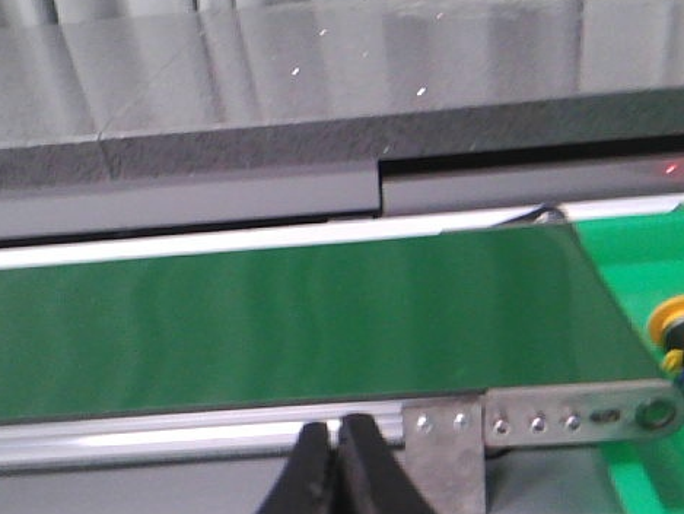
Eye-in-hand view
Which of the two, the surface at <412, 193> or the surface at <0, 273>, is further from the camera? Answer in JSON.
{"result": "surface at <412, 193>"}
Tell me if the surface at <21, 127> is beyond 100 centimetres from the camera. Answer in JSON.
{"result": false}
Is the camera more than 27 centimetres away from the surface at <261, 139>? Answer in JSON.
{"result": true}
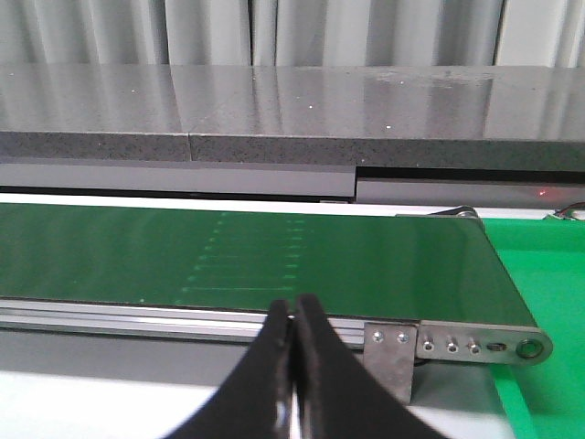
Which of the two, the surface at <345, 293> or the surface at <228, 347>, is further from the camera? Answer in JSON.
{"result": "surface at <228, 347>"}
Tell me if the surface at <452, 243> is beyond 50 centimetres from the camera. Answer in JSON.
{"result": false}
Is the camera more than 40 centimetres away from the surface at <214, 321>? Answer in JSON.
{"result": false}
